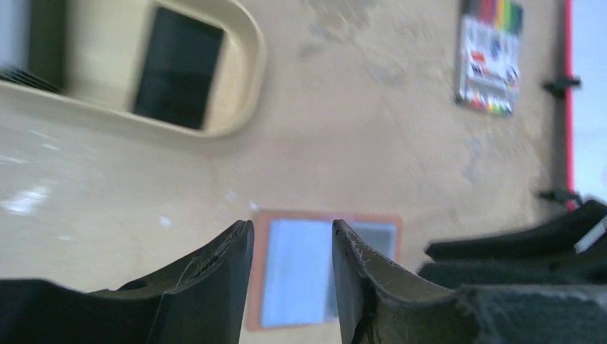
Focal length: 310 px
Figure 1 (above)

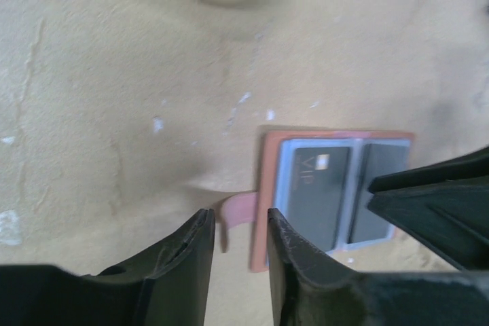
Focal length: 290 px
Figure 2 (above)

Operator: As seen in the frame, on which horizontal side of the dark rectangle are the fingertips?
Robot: left
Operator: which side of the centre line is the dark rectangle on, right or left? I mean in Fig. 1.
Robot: left
